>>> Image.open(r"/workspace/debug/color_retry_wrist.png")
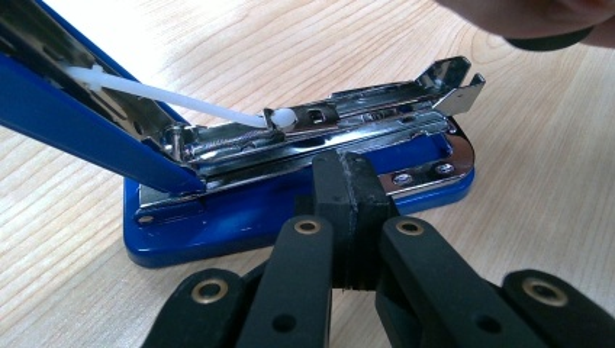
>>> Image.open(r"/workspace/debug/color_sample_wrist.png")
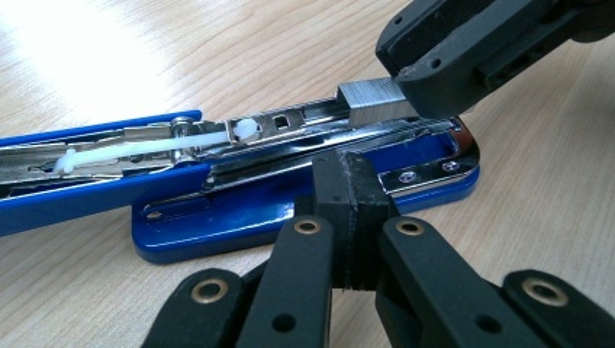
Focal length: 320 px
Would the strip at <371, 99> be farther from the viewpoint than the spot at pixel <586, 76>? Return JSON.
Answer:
{"result": false}
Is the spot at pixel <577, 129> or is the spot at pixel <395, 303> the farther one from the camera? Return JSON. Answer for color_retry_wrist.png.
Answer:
{"result": "spot at pixel <577, 129>"}
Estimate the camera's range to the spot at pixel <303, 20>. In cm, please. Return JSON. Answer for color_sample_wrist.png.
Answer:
{"result_cm": 19.7}
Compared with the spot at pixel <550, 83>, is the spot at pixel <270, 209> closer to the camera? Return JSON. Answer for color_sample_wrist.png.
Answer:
{"result": true}
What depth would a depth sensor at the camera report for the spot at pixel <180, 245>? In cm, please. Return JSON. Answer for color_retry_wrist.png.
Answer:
{"result_cm": 10.2}
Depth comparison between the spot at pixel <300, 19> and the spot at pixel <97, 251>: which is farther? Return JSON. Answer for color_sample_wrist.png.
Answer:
{"result": "spot at pixel <300, 19>"}
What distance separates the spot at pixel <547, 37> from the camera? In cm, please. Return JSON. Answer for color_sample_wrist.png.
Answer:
{"result_cm": 7.8}
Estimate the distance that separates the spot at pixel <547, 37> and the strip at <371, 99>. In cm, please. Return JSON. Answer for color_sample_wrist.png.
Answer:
{"result_cm": 4.7}
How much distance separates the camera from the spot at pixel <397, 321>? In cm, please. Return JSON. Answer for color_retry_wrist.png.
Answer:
{"result_cm": 6.7}
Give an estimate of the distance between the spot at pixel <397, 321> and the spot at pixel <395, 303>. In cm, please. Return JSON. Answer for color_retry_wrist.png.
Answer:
{"result_cm": 0.4}
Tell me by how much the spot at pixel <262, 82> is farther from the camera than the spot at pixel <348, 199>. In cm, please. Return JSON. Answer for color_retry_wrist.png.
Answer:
{"result_cm": 8.7}
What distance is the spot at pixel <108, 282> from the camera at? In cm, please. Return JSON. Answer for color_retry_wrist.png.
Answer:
{"result_cm": 10.4}
